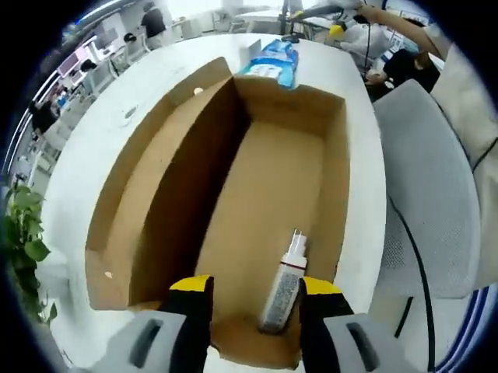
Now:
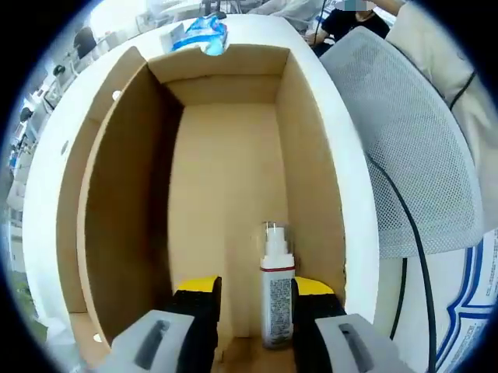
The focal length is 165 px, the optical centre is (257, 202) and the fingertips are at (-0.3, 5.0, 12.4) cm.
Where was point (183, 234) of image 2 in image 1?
[226, 220]
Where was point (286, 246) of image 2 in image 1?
[304, 251]
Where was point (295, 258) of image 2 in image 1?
[307, 262]
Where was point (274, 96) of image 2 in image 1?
[324, 133]
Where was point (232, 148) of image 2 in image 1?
[283, 166]
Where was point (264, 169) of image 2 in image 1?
[303, 189]
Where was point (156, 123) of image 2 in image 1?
[228, 127]
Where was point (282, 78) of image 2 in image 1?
[334, 121]
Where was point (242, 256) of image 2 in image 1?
[267, 251]
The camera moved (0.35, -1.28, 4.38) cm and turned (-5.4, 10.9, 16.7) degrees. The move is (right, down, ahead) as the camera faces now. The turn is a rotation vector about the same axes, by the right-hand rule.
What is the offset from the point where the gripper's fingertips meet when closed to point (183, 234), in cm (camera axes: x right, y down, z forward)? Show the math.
Match in image 1: (226, 220)
Lens distortion: too large to triangulate
Depth by eye ≈ 14.8 cm
Right of the camera ≈ -7.3 cm
Down from the camera ≈ 3.2 cm
From the fingertips = (right, down, depth) - fingertips = (-7.3, 3.2, 14.8) - (-0.3, 5.0, 12.4) = (-7.0, -1.8, 2.4) cm
Between the fingers? no
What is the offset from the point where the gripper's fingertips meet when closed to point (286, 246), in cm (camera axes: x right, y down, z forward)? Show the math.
Match in image 1: (304, 251)
Lens distortion: small
Without the rotation = (304, 251) rotated by (5.4, -10.9, -16.7) degrees = (280, 223)
Shift in y = 223 - 246 = -23 px
Pixels from centre = 223 - 202 = 21 px
Depth = (focal length × move down - pixels from centre × move ahead) / shift = (165 × (-1.28) - 21 × 4.38) / (-23) = (-211.2 - 91.98) / (-23) = -303.18 / (-23) = 13.2 cm
Right of the camera ≈ 2.5 cm
Down from the camera ≈ 3.7 cm
From the fingertips = (right, down, depth) - fingertips = (2.5, 3.7, 13.2) - (-0.3, 5.0, 12.4) = (2.8, -1.3, 0.8) cm
Between the fingers? maybe
